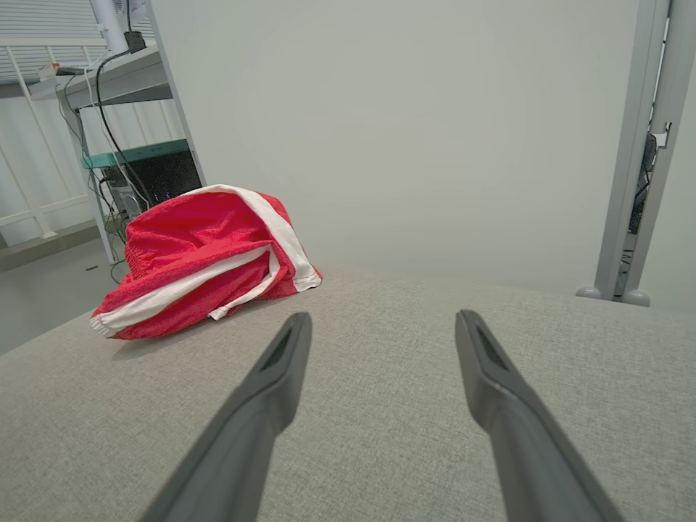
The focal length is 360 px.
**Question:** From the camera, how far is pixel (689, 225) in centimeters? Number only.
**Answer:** 46.5

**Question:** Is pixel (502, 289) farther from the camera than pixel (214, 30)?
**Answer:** Nope

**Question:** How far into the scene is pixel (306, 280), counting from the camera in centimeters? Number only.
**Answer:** 42.6

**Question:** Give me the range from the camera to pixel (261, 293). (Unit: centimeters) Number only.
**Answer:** 39.0

